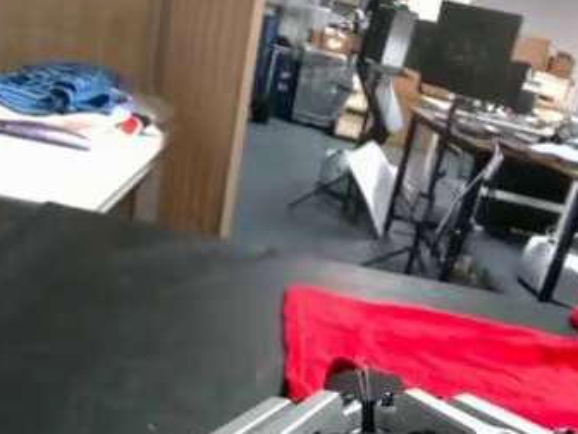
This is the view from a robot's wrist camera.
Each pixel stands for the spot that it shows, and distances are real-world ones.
**Question:** Determine the distance from the spot at (503, 286) to the spot at (126, 68).
**Answer:** 7.3 ft

**Question:** Quick one: depth of the spot at (102, 410)?
**Answer:** 1.0 ft

**Question:** What's farther from the viewpoint: the spot at (437, 130) or the spot at (196, 6)?
**Answer:** The spot at (437, 130)

**Question:** Give me the range from the camera to the spot at (126, 68).
**Answer:** 4.3 ft

**Question:** What's the depth of the spot at (503, 286) in this frame?
**Answer:** 9.3 ft

**Question:** What's the camera depth reading for the spot at (307, 57)?
**Answer:** 19.7 ft

**Question:** If you measured straight from the spot at (437, 130) to the spot at (102, 410) with a ruler, what would you get?
**Answer:** 7.8 ft

**Question:** The spot at (143, 23) — depth?
**Answer:** 4.3 ft

